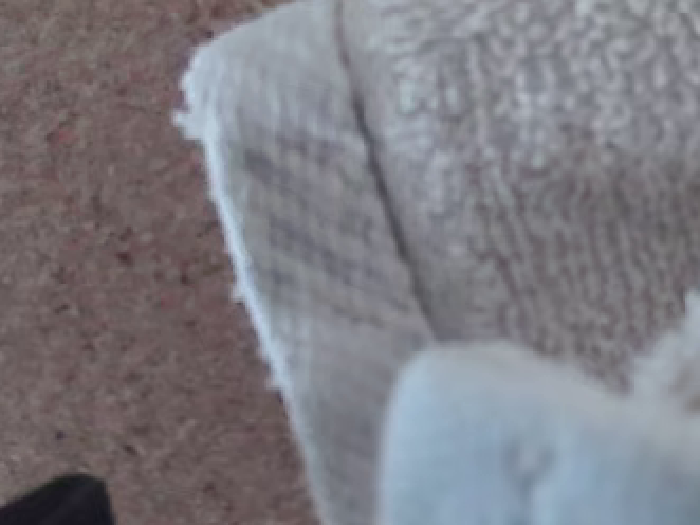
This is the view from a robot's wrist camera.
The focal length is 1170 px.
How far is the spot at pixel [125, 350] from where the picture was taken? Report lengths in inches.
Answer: 4.9 inches.
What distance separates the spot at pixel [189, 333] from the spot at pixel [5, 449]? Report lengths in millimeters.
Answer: Around 28 millimeters.
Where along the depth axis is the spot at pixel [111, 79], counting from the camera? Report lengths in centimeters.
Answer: It's about 12.0 centimeters away.
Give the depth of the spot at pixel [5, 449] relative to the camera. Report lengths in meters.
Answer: Its depth is about 0.129 meters.
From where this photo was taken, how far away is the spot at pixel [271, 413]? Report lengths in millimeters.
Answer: Maybe 125 millimeters.
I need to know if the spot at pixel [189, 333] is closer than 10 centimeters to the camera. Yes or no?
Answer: no
